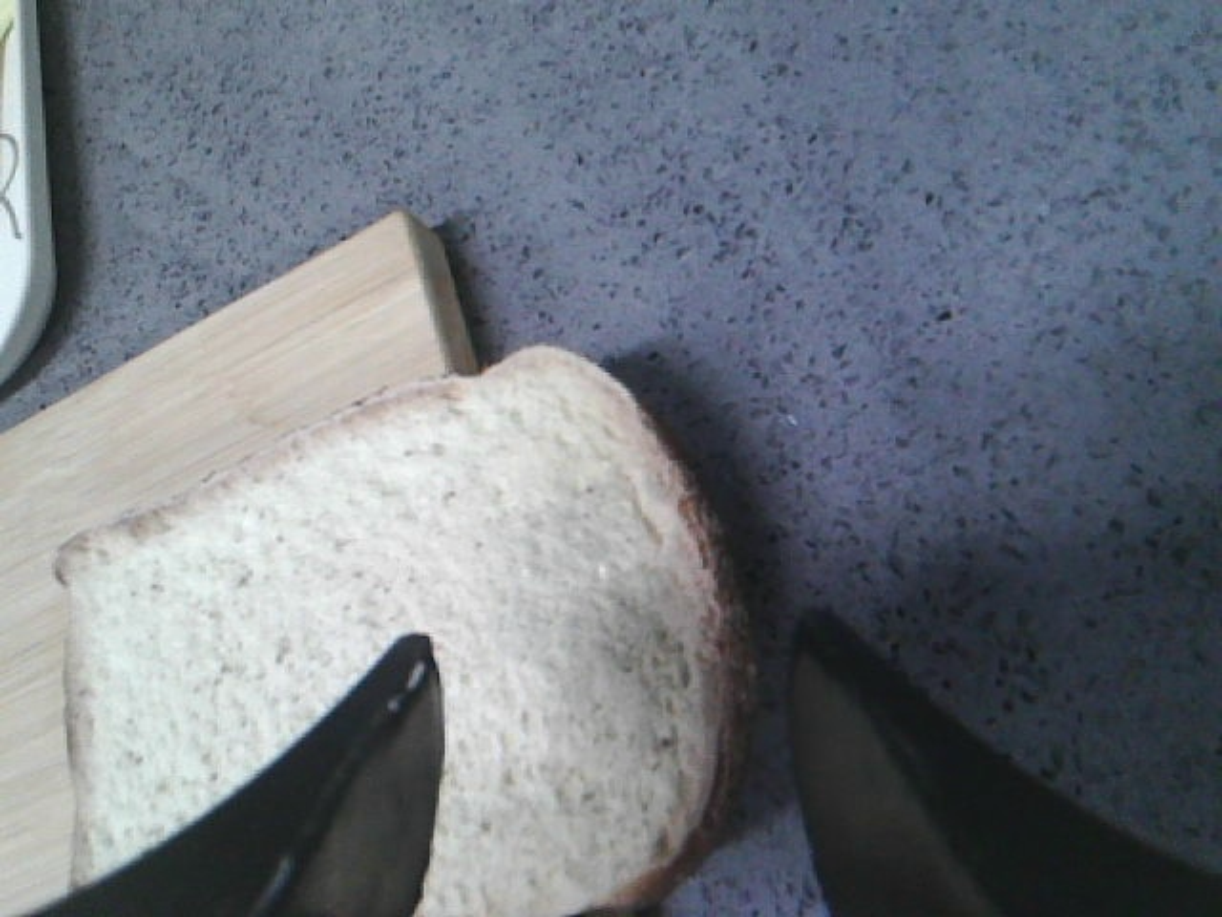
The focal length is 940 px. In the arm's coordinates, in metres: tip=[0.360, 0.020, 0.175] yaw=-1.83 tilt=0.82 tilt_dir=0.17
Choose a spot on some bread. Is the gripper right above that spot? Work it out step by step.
Bread: pixel (506, 514)
Spot straight below the gripper: (718, 714)
Error right in the picture ≈ -0.036 m
Error up in the picture ≈ 0.036 m
Picture right, in the arm's axes = (cos(yaw), sin(yaw)) = (cos(-1.83), sin(-1.83)) = (-0.256, -0.967)
Picture up, in the arm's axes = (-sin(yaw), cos(yaw)) = (0.967, -0.256)
Move = error right × picture right + error up × picture up = -0.036 × (-0.256, -0.967) + 0.036 × (0.967, -0.256) = (0.044, 0.026) m
Target = tip + move = (0.360, 0.020) + (0.044, 0.026) = (0.404, 0.046) m
Distance to move = √(0.044² + 0.026²) = 0.051 m
Lined up (within 0.02 m)? 0.051 ≥ 0.02, so no
